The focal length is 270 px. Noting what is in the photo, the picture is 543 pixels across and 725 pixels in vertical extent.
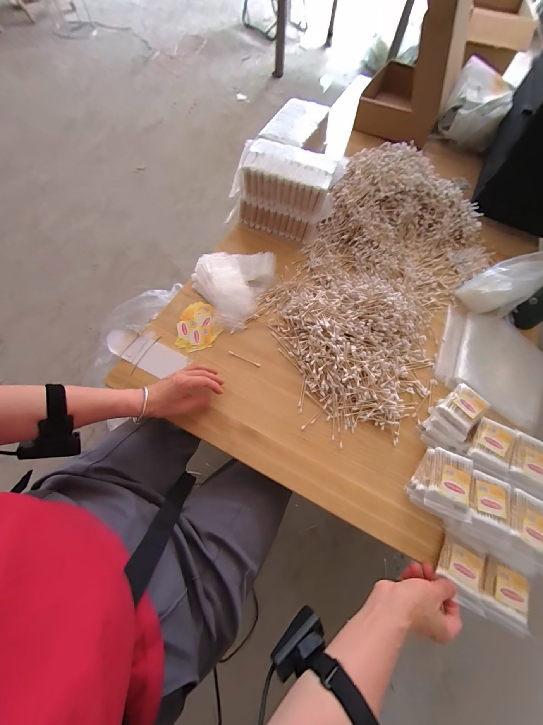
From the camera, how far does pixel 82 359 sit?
107.7cm

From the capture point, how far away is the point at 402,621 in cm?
30.9

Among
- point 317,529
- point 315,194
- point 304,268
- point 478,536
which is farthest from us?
point 317,529

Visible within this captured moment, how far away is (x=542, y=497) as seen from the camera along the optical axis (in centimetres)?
39.3

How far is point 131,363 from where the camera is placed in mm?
504

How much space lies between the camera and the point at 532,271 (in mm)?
518

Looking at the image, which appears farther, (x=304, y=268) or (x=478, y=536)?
(x=304, y=268)

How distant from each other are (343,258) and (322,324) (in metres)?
0.23

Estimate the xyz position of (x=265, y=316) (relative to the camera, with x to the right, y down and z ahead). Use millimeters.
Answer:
(-13, -97, 563)

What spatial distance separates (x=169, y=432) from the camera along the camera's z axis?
51.6 centimetres

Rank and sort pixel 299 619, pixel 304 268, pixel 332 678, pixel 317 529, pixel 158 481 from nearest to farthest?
pixel 332 678, pixel 299 619, pixel 158 481, pixel 304 268, pixel 317 529

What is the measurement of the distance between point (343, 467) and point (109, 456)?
385 mm

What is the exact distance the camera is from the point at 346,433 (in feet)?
1.55

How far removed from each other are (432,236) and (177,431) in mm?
762

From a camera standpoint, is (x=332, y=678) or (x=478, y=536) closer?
(x=332, y=678)

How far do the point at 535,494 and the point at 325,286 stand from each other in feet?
1.62

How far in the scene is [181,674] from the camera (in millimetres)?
281

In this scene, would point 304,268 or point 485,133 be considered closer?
point 304,268

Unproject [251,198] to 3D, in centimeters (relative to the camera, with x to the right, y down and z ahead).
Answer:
(-4.4, -37.0, 60.2)

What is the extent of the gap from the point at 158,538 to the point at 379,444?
14.51 inches

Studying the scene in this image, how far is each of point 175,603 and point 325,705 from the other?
0.18m

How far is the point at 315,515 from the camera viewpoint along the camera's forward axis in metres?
0.82

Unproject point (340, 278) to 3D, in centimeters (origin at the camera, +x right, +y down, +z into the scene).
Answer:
(15.5, -18.9, 59.9)
